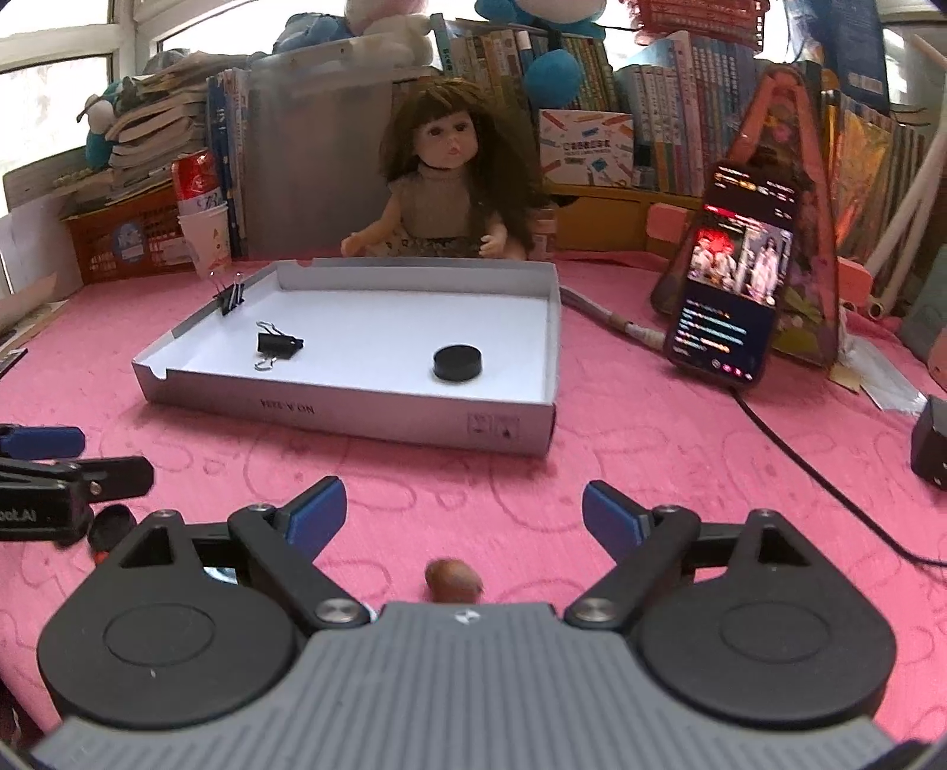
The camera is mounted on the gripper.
Q: If the gripper traveled in a straight line from the camera to each object, which trip would be shorter, the shallow grey box lid or the doll?
A: the shallow grey box lid
Q: Should a person facing the camera turn right to look at the black binder clip?
A: yes
Q: Suppose a robot drags the lit phone a little to the left. Relative to the image, is that toward the centre or away from the centre?
A: toward the centre
Q: Suppose the lit phone and the black binder clip swapped positions. From the camera's view, which side of the lit phone would the black binder clip sit on, left or right?
A: right
